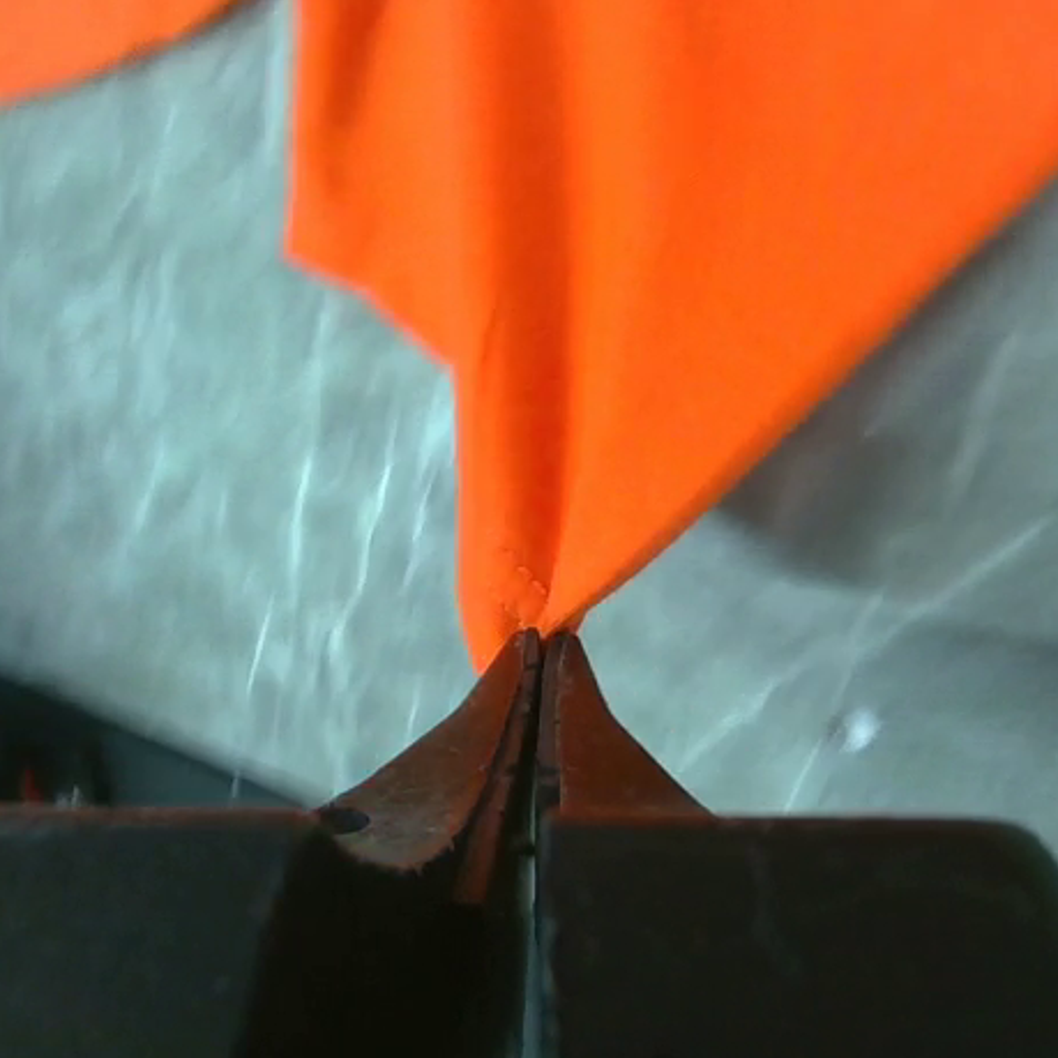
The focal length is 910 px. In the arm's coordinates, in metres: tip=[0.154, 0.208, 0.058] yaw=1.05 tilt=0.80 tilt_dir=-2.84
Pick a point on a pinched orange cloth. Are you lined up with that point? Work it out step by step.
Pinched orange cloth: pixel (648, 213)
Going straight down, the gripper lands at: (701, 566)
Error right in the picture ≈ -0.010 m
Error up in the picture ≈ 0.068 m
Picture right, in the arm's axes = (cos(yaw), sin(yaw)) = (cos(1.05), sin(1.05)) = (0.498, 0.867)
Picture up, in the arm's axes = (-sin(yaw), cos(yaw)) = (-0.867, 0.498)
Move = error right × picture right + error up × picture up = -0.010 × (0.498, 0.867) + 0.068 × (-0.867, 0.498) = (-0.064, 0.025) m
Goal = tip + move = (0.154, 0.208) + (-0.064, 0.025) = (0.090, 0.233) m
Length of the move = √((-0.064)² + 0.025²) = 0.069 m
Lined up (within 0.02 m)? 0.069 ≥ 0.02, so no
